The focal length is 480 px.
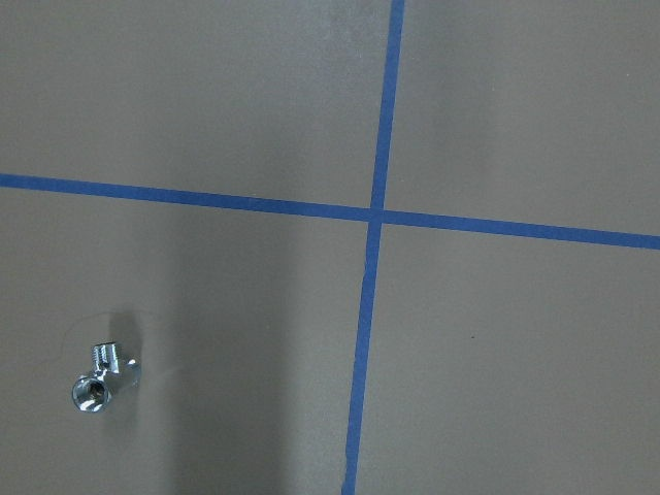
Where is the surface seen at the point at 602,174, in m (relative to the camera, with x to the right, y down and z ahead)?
(0.206, -0.054, 0.360)

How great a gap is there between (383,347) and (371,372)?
0.85 inches

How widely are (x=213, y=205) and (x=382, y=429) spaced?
21.4 cm

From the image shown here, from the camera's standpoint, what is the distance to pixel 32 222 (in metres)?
0.36

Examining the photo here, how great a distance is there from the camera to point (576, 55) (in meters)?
0.36

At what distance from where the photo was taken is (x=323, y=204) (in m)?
0.36

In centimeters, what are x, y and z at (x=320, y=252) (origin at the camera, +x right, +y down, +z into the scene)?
(-0.8, 0.5, 36.2)

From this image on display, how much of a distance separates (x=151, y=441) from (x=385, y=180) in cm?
26.9

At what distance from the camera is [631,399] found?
0.36 metres

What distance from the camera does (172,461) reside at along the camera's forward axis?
36.5 cm

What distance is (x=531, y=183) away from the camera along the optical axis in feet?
1.18

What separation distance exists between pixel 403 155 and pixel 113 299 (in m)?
0.25

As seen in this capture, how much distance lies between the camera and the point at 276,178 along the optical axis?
0.36 m

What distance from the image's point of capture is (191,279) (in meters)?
0.36

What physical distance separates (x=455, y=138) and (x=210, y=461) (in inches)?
12.18

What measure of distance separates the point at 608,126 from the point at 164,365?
15.12 inches

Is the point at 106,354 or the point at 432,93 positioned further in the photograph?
the point at 432,93

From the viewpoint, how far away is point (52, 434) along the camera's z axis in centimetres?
36.6

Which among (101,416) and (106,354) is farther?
(101,416)

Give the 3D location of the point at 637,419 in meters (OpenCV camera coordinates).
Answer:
(0.234, 0.132, 0.361)
